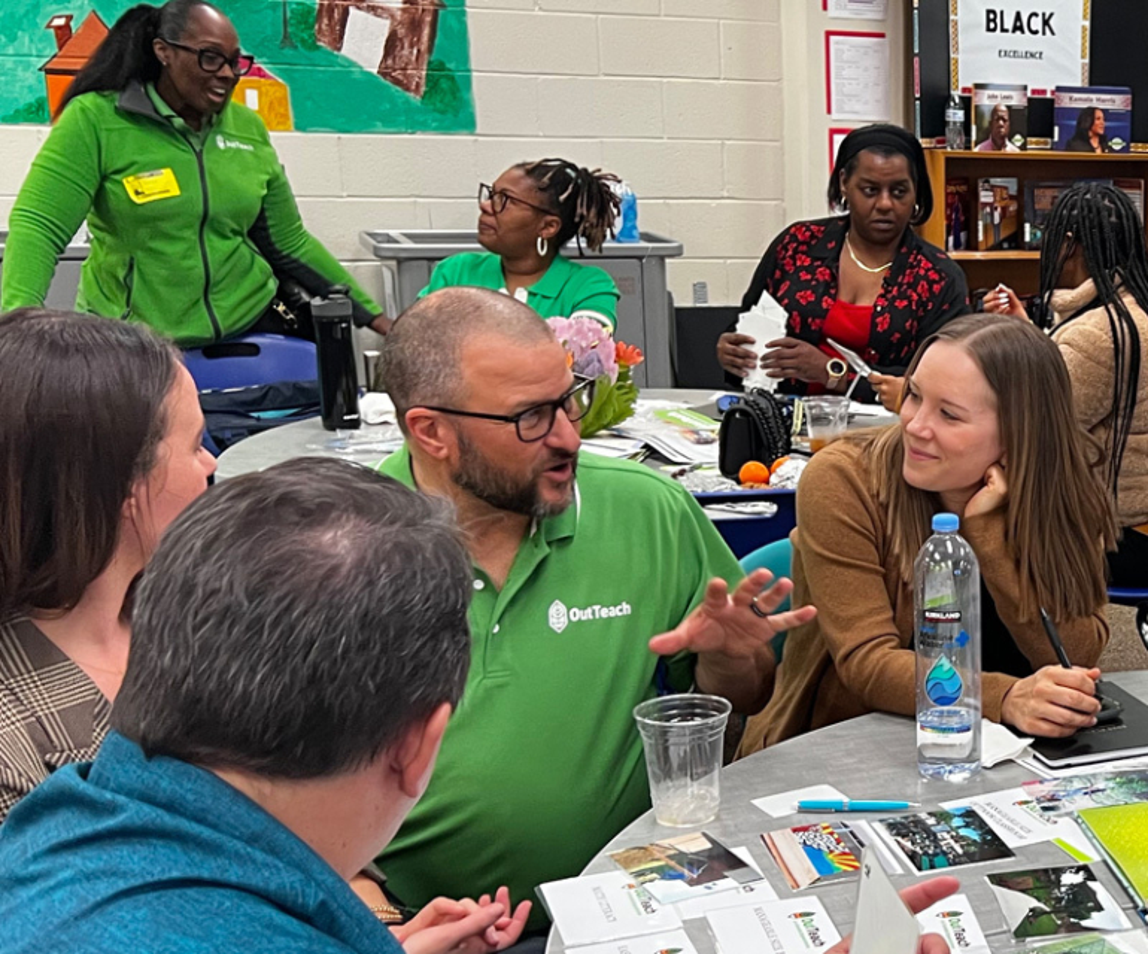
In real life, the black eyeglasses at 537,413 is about 0.2 m long.
